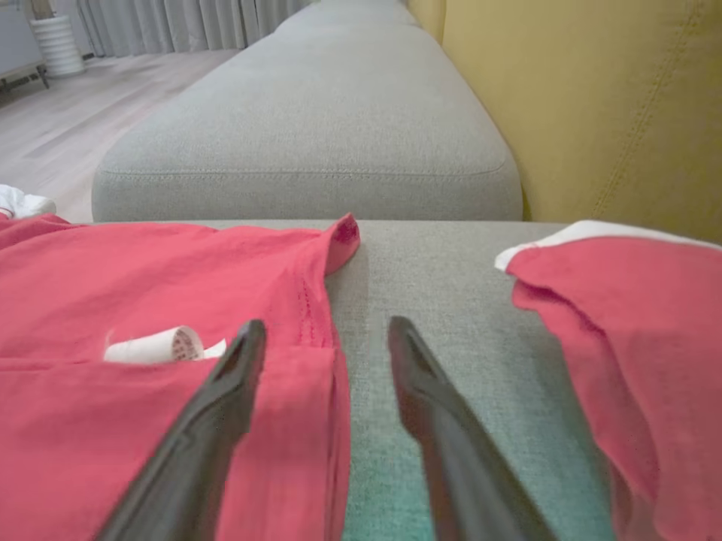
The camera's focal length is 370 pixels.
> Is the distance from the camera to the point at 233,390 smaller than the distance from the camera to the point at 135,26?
Yes.
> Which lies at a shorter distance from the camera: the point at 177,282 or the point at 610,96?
The point at 177,282.
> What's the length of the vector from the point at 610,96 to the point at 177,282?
38.9 cm.
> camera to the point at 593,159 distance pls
37.9 cm.
